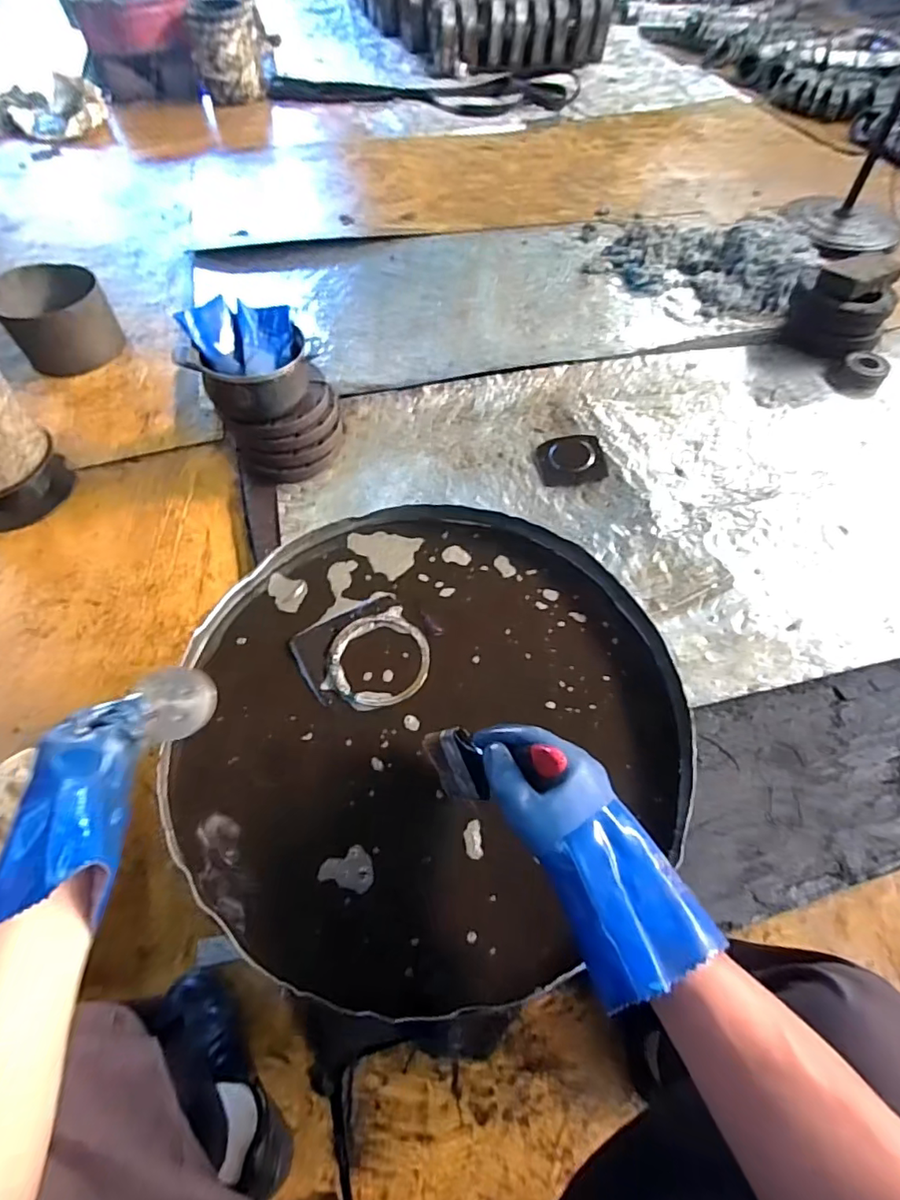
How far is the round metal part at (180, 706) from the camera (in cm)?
52.2
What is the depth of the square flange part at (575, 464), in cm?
138.4
